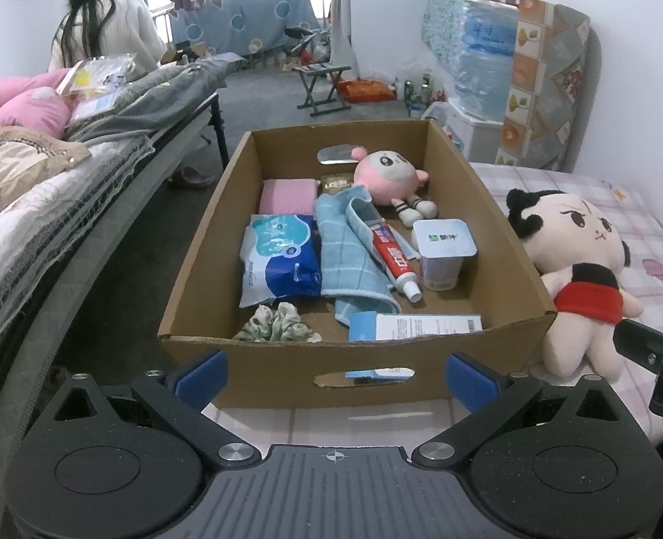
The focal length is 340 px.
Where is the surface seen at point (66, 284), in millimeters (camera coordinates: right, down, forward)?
(-531, 27, 527)

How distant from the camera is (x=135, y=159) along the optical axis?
632 millimetres

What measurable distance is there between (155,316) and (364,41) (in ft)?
7.459

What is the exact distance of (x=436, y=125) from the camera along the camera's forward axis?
44.0 cm

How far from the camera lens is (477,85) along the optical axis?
0.888m

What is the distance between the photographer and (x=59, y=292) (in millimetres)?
508

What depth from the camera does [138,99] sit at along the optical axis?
69.1cm

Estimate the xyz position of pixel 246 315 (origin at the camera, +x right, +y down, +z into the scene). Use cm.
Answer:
(-8.9, 4.8, 34.6)

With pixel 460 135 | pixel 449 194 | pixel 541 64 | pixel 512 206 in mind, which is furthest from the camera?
pixel 460 135

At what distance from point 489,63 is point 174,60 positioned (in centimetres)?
153.3

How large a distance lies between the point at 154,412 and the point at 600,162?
3.190 feet

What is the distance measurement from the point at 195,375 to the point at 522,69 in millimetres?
928

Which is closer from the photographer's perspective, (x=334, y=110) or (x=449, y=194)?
(x=449, y=194)

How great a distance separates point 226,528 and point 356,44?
265.2cm

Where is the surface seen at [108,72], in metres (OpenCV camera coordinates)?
(-0.636, -0.561, 0.687)

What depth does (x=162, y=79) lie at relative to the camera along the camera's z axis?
81.8cm

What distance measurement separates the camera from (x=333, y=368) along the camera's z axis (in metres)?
0.222

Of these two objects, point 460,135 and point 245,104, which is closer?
point 460,135

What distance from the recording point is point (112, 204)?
26.47 inches

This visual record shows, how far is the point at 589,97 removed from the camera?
0.612 metres

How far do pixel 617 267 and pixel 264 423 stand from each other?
0.384 meters

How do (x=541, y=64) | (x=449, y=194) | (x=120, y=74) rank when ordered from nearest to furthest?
(x=449, y=194) → (x=541, y=64) → (x=120, y=74)

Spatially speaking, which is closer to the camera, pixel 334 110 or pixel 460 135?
pixel 460 135
